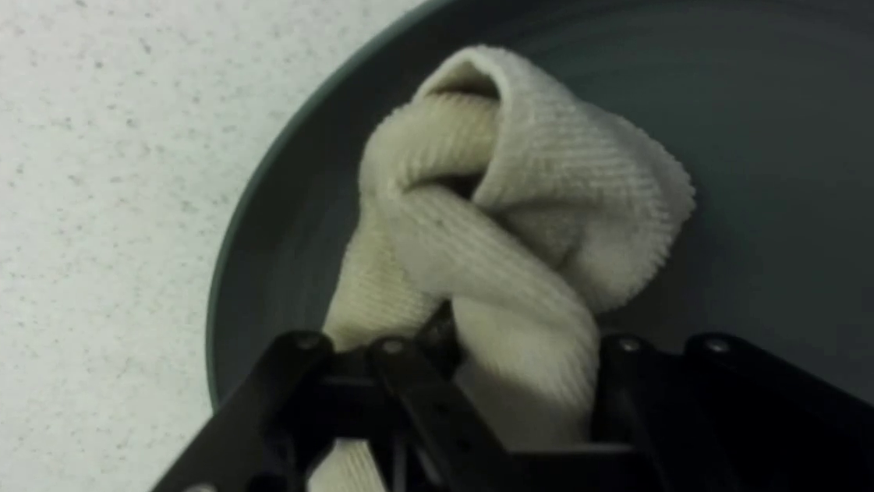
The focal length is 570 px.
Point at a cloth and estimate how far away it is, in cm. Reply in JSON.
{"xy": [546, 189], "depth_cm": 12.3}
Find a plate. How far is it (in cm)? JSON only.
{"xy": [780, 142], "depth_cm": 14.9}
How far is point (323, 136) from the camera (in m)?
0.167
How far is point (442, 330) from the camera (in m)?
0.140
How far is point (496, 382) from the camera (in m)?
0.127
